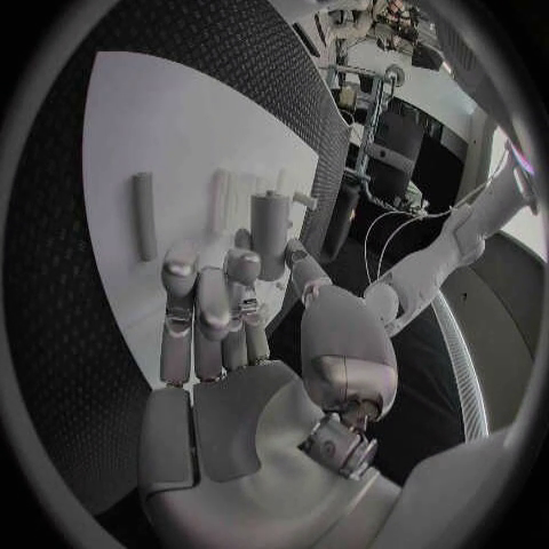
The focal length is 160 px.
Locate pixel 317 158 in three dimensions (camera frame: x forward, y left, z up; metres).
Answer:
(0.307, -0.109, 0.212)

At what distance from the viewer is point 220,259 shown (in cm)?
17.9

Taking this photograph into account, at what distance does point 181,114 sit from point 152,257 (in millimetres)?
89

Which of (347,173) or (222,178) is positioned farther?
(347,173)

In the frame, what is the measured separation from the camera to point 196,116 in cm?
8.9

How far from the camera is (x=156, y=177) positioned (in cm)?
8.7

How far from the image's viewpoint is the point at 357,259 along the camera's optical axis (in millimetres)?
2134

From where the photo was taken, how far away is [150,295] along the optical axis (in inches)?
4.58

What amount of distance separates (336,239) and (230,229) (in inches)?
65.43

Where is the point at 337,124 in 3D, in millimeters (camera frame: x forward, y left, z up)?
(337, -194, 343)

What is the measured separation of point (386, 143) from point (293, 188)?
108.4cm

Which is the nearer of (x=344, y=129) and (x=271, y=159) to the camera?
(x=271, y=159)

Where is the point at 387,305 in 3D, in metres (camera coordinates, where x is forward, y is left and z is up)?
(0.263, -0.242, -0.053)

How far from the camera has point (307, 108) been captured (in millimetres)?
206

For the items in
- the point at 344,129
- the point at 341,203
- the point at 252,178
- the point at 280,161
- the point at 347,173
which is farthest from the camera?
the point at 341,203

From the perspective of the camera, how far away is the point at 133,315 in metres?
0.104

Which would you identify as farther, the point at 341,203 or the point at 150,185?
the point at 341,203

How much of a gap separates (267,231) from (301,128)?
0.210 meters

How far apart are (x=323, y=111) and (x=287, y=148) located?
0.538 feet

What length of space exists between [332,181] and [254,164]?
433 millimetres

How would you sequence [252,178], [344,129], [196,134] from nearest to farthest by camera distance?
[196,134] < [252,178] < [344,129]

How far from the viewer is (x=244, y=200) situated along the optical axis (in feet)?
0.576

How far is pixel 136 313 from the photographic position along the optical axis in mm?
107
